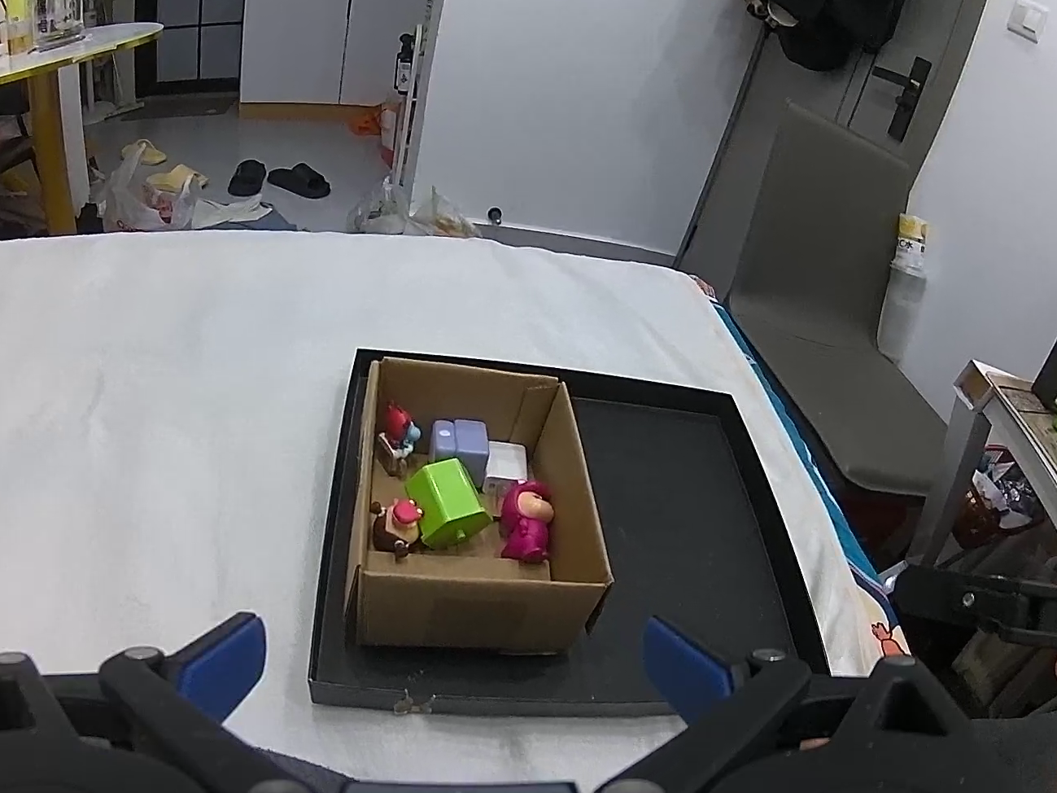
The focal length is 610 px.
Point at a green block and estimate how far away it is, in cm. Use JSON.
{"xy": [438, 487], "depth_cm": 43.4}
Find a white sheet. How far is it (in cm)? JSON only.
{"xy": [50, 432], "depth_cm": 48.4}
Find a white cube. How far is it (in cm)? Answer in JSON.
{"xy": [506, 462], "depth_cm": 49.8}
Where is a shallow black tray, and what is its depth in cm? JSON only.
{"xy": [701, 554], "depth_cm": 50.7}
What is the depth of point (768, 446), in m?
0.61
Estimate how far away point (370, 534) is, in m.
0.44
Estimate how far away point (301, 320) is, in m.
0.65
